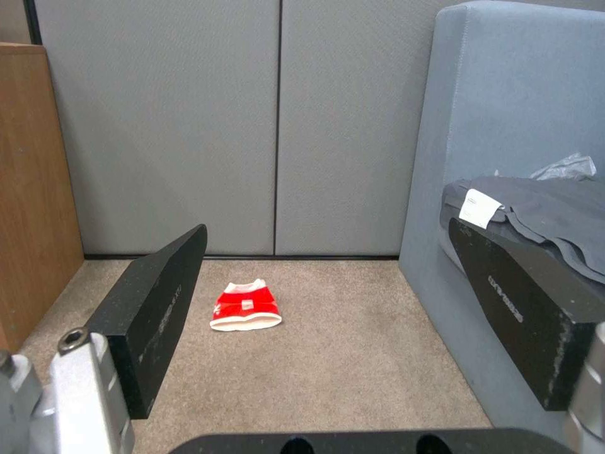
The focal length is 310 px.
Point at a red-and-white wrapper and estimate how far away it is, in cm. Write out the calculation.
Position in the image: (244, 308)
Edge pixels: (213, 310), (274, 301)
Apparent size = sqrt((274 - 213)**2 + (310 - 301)**2) = 62 px
True size ~ 15.6 cm
Depth = focal length * true size / apparent size = 310 * 15.6 / 62 = 78.0 cm
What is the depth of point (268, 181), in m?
0.922
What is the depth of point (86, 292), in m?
0.815
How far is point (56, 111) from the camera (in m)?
0.787
